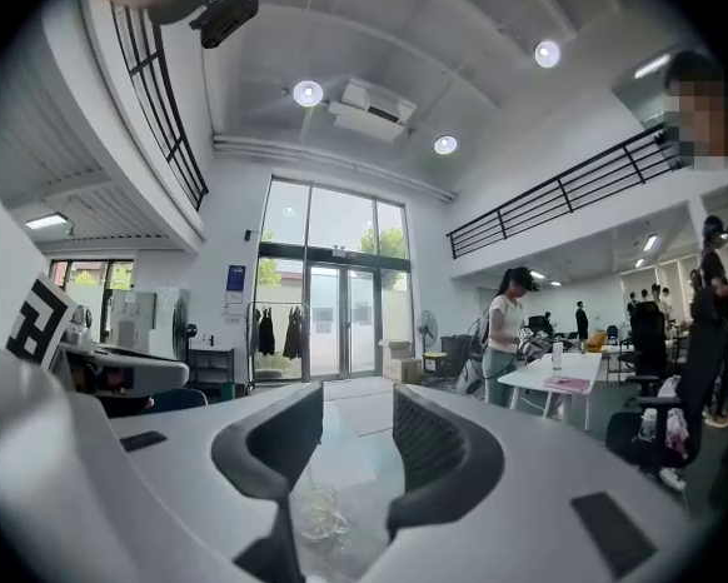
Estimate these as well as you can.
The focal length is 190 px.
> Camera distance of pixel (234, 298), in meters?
2.733m.
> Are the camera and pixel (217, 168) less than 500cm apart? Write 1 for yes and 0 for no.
1
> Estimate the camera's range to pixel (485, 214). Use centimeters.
379.1cm.
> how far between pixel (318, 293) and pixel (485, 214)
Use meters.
4.152m.
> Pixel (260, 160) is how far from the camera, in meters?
3.245m.
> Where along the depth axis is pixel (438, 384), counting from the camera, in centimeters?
307.6cm.
